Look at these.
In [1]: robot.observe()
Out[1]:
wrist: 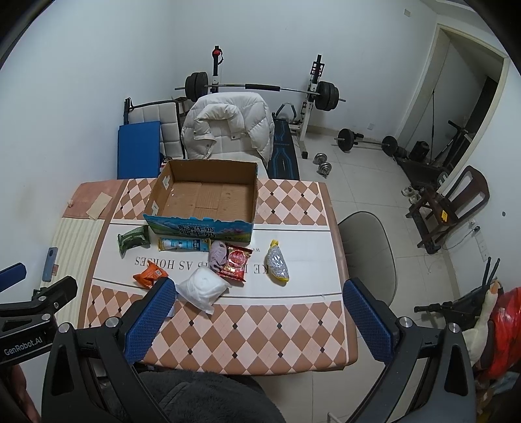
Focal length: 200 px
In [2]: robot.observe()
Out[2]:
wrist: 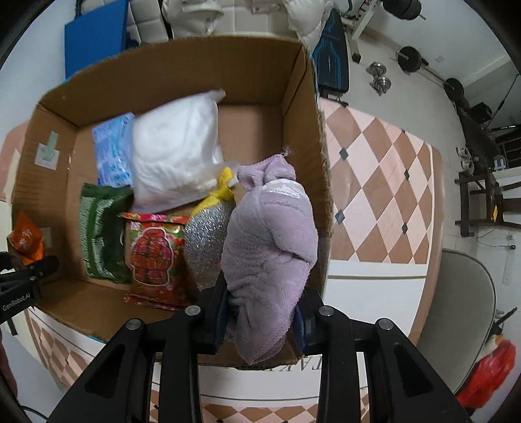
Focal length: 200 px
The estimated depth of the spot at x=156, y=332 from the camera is 6 centimetres.
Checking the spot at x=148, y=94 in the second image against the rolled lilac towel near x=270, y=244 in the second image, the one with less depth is the rolled lilac towel near x=270, y=244 in the second image.
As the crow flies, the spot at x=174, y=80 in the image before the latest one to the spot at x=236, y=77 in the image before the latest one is 63 centimetres.
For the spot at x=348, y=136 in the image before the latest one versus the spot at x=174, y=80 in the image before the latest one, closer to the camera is the spot at x=174, y=80 in the image before the latest one.
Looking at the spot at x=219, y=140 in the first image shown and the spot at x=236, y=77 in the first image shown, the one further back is the spot at x=236, y=77 in the first image shown.
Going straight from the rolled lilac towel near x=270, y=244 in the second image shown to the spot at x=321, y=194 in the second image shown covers 6 centimetres.
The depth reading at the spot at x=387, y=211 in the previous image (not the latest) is 172 centimetres.
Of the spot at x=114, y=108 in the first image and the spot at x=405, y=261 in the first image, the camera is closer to the spot at x=114, y=108 in the first image.
